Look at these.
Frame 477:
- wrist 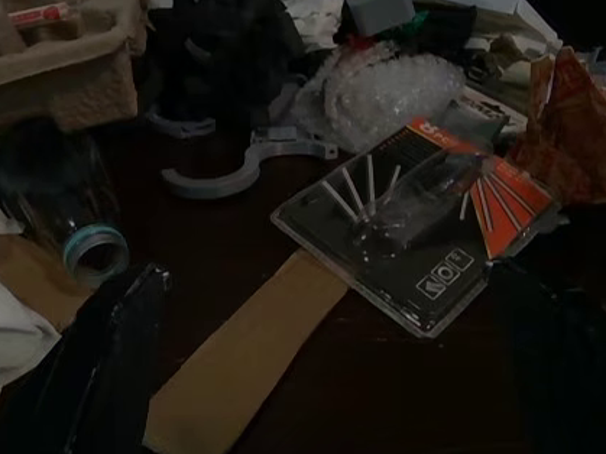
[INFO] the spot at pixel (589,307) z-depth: 0.087 meters.
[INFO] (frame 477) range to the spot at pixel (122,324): 0.084 meters.
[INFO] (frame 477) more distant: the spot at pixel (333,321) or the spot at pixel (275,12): The spot at pixel (275,12).
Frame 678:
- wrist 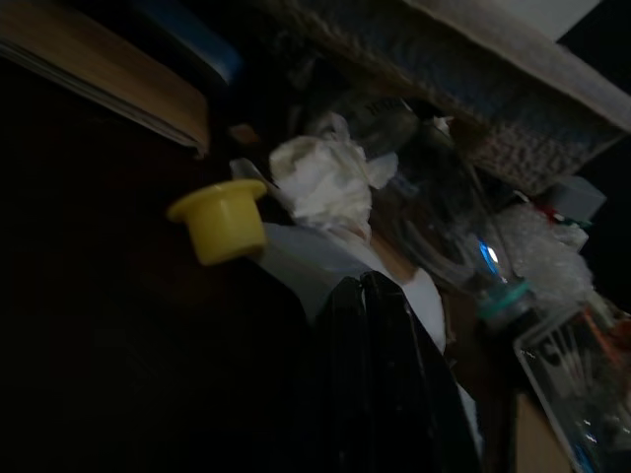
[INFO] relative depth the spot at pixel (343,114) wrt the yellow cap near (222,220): 0.082 meters.
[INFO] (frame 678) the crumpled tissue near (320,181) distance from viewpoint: 0.170 meters.
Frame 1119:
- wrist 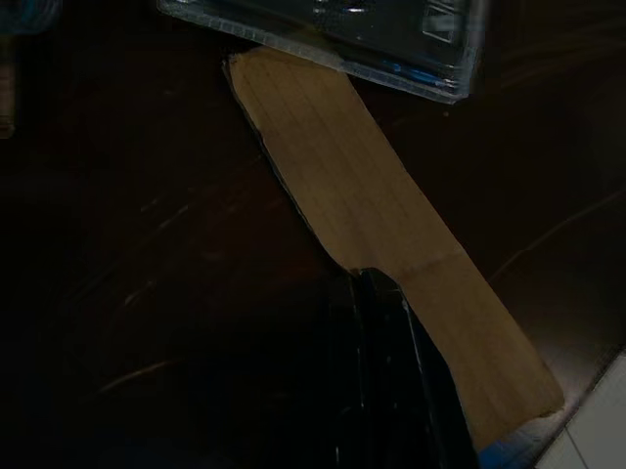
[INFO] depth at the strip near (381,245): 0.108 meters.
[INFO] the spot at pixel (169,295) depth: 0.094 meters.
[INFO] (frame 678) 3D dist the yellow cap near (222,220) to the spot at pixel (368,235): 0.086 meters.
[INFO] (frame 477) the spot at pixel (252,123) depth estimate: 0.428 meters.
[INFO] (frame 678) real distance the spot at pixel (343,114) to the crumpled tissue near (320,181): 0.052 meters.
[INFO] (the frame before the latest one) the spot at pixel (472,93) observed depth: 0.165 meters.
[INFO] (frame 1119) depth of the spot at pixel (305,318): 0.101 meters.
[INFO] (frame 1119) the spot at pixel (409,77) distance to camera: 0.129 meters.
